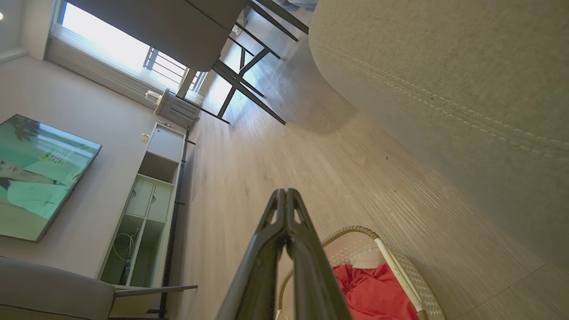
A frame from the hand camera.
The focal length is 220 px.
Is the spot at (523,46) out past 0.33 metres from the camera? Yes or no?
No.

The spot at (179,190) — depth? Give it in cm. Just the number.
253.9

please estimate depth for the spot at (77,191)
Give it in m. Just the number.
1.858

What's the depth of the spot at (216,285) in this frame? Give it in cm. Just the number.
109.0

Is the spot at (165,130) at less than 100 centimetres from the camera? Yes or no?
No.

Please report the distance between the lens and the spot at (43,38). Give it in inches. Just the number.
108.6

